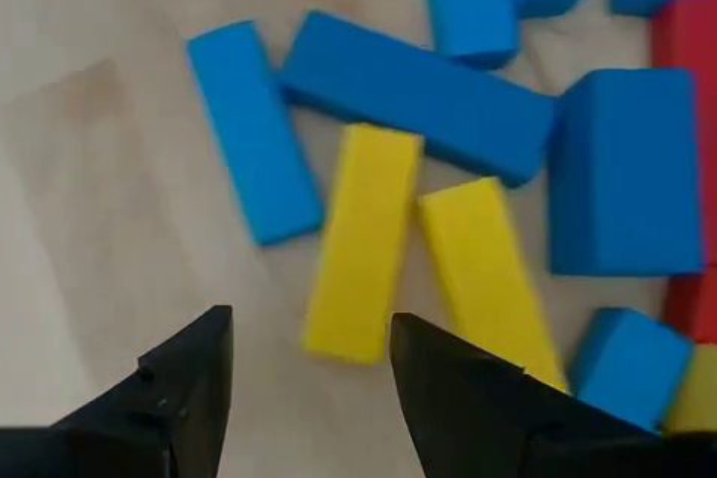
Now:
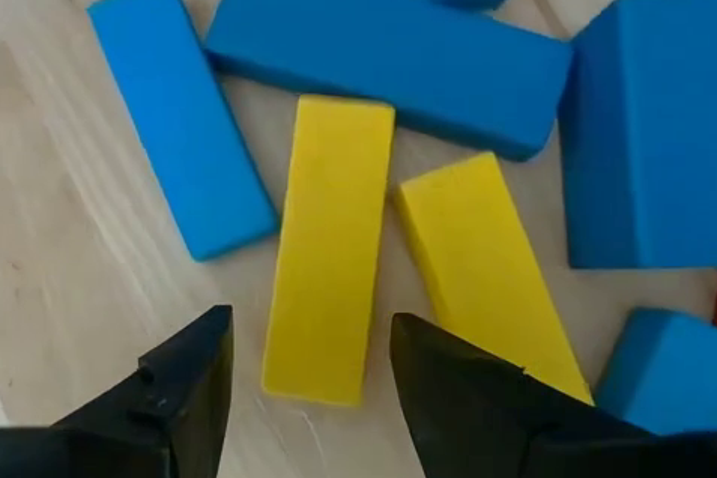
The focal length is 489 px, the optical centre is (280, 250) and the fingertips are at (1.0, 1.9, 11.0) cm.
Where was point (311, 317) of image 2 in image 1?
[349, 293]
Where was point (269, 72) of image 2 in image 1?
[327, 104]
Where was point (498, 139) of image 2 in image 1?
[497, 168]
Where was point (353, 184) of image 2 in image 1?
[384, 196]
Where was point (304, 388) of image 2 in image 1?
[337, 345]
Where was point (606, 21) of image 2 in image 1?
[583, 87]
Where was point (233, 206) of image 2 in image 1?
[291, 205]
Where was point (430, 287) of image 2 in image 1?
[441, 280]
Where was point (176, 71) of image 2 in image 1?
[256, 97]
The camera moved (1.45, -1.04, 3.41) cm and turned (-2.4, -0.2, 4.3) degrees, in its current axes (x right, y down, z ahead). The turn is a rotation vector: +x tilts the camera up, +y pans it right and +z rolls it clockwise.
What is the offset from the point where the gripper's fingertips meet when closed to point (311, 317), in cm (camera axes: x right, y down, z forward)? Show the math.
Match in image 1: (349, 293)
Lens distortion: small
Corrected for the turn = (349, 293) rotated by (2.4, 0.2, -4.3) degrees = (353, 267)
Shift in y = 267 - 317 = -50 px
Pixels from centre = 267 - 250 = 17 px
Depth = (focal length * move down - pixels from centre * move ahead) / shift = (489 * (-1.04) - 17 * 3.41) / (-50) = (-508.56 - 57.97) / (-50) = -566.53 / (-50) = 11.3 cm
Right of the camera = (x - centre x) * depth / focal length = (311 - 280) * 11.3 / 489 = 0.7 cm
Down from the camera = (y - centre y) * depth / focal length = (317 - 250) * 11.3 / 489 = 1.5 cm
From the fingertips = (right, down, depth) - fingertips = (0.7, 1.5, 11.3) - (1.0, 1.9, 11.0) = (-0.3, -0.4, 0.3) cm
Between the fingers? yes
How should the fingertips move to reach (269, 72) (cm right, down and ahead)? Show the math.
Match in image 1: (327, 104)
Lens distortion: small
Corrected for the turn = (327, 104) rotated by (2.4, 0.2, -4.3) degrees = (317, 78)
Shift in x = 317 - 269 = 48 px
Pixels from centre = 317 - 280 = 37 px
Depth = (focal length * move right - pixels from centre * move ahead) / shift = (489 * 1.45 - 37 * 3.41) / 48 = (709.05 - 126.17) / 48 = 582.88 / 48 = 12.1 cm
Right of the camera = (x - centre x) * depth / focal length = (269 - 280) * 12.1 / 489 = -0.3 cm
Down from the camera = (y - centre y) * depth / focal length = (72 - 250) * 12.1 / 489 = -4.4 cm
From the fingertips = (right, down, depth) - fingertips = (-0.3, -4.4, 12.1) - (1.0, 1.9, 11.0) = (-1.3, -6.3, 1.1) cm
Between the fingers? no
